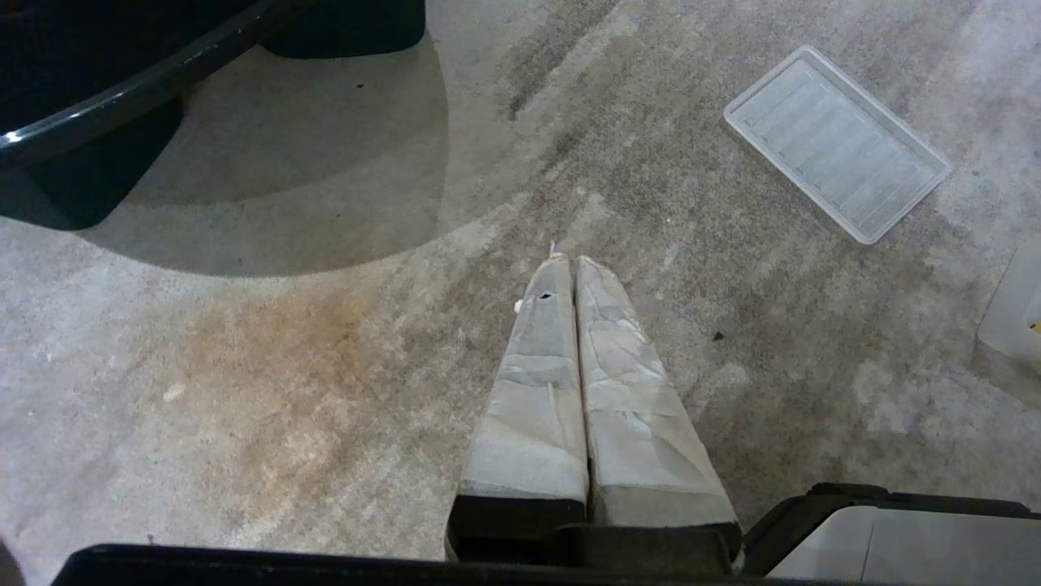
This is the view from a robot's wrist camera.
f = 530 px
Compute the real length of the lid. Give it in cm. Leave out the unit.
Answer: 27.2
